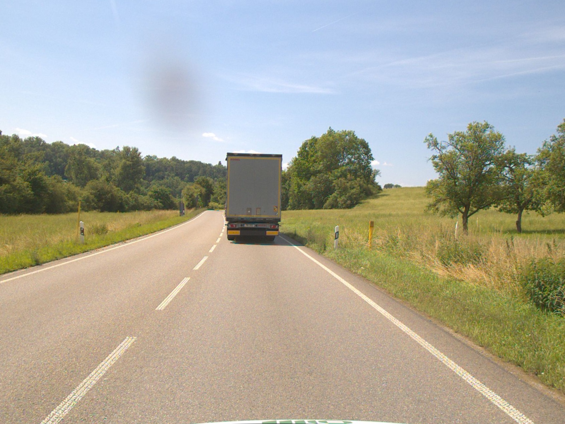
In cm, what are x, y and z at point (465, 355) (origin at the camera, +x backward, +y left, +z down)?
(-620, -198, 148)

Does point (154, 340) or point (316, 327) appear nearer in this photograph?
point (154, 340)

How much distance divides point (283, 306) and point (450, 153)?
82.8 feet

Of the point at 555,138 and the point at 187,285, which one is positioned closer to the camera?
the point at 187,285

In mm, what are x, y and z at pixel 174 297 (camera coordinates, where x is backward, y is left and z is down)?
(-9941, 1887, 1422)

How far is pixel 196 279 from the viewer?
41.6 ft

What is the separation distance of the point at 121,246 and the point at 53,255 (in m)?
6.08

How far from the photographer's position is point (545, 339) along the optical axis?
637cm

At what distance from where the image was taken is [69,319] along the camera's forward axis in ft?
25.7

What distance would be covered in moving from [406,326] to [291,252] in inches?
540

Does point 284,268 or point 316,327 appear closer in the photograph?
point 316,327

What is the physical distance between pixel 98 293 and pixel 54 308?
1.51 meters

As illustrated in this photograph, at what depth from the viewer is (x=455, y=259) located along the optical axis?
42.0 feet

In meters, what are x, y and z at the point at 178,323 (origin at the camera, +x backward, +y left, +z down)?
(-7.71, 1.41, 1.44)

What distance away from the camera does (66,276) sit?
1271cm

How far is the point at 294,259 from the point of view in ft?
58.8

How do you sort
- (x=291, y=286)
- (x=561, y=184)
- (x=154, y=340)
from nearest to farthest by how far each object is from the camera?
(x=154, y=340) → (x=291, y=286) → (x=561, y=184)

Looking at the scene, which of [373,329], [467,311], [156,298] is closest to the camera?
[373,329]

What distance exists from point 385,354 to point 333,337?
0.82m

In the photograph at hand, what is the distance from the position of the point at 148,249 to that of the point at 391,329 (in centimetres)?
1510

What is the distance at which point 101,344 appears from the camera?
6445mm

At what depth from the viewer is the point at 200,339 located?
6.70m

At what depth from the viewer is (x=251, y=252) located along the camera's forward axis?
20615 mm
